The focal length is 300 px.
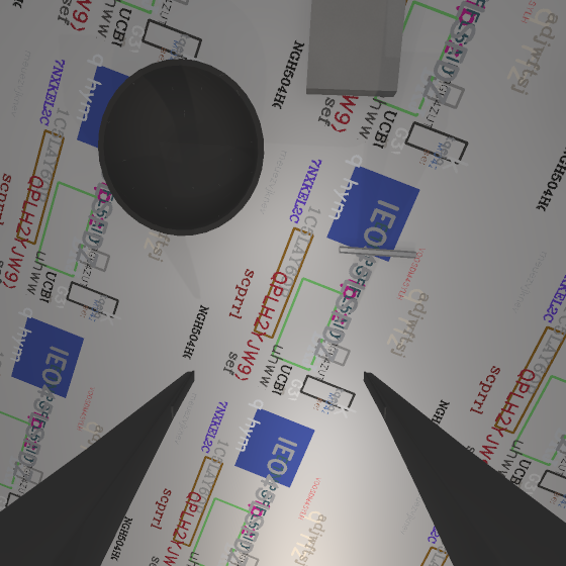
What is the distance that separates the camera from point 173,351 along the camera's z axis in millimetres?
192

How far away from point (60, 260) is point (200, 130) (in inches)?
4.69

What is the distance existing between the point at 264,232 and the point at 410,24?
0.137 meters

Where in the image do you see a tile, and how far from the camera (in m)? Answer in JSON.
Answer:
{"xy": [355, 48], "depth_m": 0.160}

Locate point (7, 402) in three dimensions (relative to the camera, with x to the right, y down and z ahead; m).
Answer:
(-0.186, 0.081, 0.203)

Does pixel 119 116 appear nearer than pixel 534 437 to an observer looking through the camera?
Yes

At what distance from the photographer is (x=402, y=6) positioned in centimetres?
15.6

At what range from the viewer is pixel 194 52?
171mm

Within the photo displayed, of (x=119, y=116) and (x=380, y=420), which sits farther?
(x=380, y=420)

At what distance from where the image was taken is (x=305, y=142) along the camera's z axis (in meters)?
0.173

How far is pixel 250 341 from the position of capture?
0.189m

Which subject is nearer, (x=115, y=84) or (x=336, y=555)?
(x=115, y=84)

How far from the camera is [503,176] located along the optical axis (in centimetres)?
16.9

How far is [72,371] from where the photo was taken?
0.198m

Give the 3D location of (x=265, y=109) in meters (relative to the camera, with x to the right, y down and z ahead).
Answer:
(-0.010, -0.099, 0.172)

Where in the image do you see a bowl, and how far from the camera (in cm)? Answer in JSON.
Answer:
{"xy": [181, 147], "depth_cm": 17.3}

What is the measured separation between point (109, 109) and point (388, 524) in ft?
0.969

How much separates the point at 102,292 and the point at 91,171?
0.074 m

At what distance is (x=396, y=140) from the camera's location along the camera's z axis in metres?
0.170
